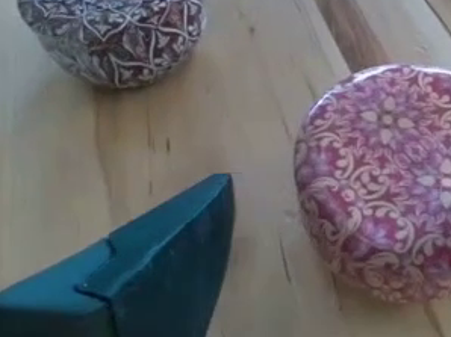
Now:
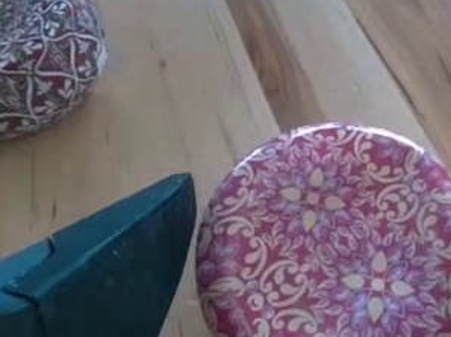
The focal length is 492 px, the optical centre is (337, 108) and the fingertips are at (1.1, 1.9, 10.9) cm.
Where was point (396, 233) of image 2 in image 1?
out of view
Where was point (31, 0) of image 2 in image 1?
out of view
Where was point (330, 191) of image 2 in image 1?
[401, 113]
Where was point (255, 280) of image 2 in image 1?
[346, 179]
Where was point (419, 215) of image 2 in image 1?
out of view
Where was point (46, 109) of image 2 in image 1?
[162, 61]
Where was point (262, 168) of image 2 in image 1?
[344, 97]
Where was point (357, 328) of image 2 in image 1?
[433, 213]
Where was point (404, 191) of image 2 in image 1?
out of view
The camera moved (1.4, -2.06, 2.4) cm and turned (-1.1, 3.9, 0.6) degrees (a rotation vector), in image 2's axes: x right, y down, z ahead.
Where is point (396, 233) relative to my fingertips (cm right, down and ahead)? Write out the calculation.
Match in image 1: out of view, so can't triangulate
Depth by eye ≈ 10.6 cm
Right of the camera = (x - centre x) · depth / focal length = (396 - 337) · 10.6 / 492 = 1.3 cm
Down from the camera = (y - centre y) · depth / focal length = (233 - 108) · 10.6 / 492 = 2.7 cm
Offset = (right, down, depth) - fingertips = (1.3, 2.7, 10.6) - (1.1, 1.9, 10.9) = (0.2, 0.8, -0.3) cm
Would closing now pinch that exact spot? yes
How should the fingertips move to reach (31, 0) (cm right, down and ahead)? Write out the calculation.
Match in image 1: out of view, so can't triangulate
Depth by eye ≈ 14.5 cm
Right of the camera = (x - centre x) · depth / focal length = (31 - 337) · 14.5 / 492 = -9.0 cm
Down from the camera = (y - centre y) · depth / focal length = (0 - 108) · 14.5 / 492 = -3.2 cm
Offset = (right, down, depth) - fingertips = (-9.0, -3.2, 14.5) - (1.1, 1.9, 10.9) = (-10.1, -5.1, 3.6) cm
Would closing now pinch that exact spot? no
